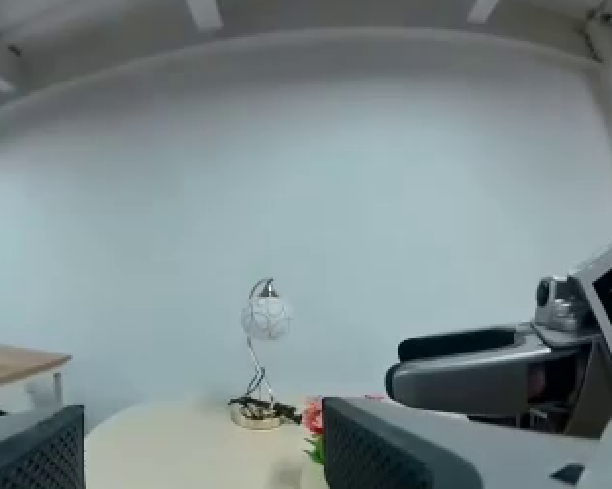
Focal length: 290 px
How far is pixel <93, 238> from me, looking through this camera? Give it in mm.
1545 mm

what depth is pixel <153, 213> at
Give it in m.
1.589 m

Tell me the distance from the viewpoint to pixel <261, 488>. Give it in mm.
463 mm

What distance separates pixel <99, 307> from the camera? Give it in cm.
150.6 cm

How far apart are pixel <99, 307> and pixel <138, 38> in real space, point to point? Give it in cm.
188.1 cm

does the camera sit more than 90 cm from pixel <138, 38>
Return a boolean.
true

